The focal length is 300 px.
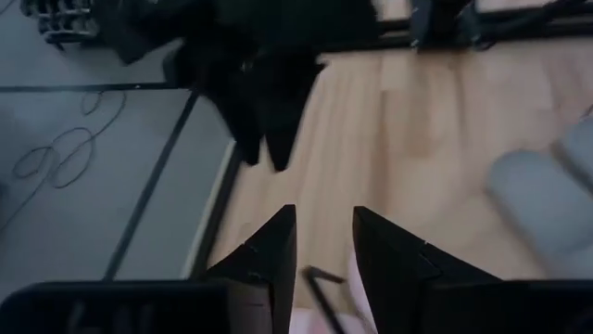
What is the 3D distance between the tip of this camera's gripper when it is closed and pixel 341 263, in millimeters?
362

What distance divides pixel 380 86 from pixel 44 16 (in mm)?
3400

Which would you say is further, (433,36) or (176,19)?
(433,36)

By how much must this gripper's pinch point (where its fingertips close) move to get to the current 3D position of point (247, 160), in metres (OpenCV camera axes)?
(-0.050, -0.026, 0.131)

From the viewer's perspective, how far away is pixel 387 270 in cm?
7.4

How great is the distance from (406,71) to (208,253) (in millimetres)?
509

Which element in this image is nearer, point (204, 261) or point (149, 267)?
point (204, 261)

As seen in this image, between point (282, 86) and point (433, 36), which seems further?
point (433, 36)

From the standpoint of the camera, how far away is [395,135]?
53.3 centimetres

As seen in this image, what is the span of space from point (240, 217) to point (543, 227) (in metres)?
0.427

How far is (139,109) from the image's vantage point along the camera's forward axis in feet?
7.229

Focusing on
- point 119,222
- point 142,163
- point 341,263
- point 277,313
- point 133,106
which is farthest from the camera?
point 133,106

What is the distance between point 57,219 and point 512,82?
230.2 cm

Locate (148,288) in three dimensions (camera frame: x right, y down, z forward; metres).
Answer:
(-0.018, 0.014, 0.035)

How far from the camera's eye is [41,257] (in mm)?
1701

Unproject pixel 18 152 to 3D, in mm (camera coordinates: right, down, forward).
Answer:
(-2124, -132, 2260)

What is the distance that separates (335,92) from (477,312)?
1.993 ft

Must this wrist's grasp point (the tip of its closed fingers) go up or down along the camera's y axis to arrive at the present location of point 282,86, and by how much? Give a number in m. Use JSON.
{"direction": "up", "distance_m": 0.072}

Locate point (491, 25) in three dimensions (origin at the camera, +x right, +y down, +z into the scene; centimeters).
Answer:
(37.5, -28.0, 57.7)

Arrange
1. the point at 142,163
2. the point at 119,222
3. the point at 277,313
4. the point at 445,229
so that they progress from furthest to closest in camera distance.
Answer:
the point at 142,163
the point at 119,222
the point at 445,229
the point at 277,313

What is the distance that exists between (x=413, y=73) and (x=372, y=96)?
0.097 metres

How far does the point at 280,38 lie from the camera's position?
0.445 feet

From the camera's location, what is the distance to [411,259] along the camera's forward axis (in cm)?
6.6

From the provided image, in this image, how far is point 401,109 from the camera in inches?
21.97

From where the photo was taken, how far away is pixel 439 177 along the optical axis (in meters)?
0.474

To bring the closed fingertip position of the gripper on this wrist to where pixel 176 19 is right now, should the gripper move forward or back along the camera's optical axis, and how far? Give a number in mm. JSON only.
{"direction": "forward", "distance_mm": 49}

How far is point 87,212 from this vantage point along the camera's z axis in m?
1.788
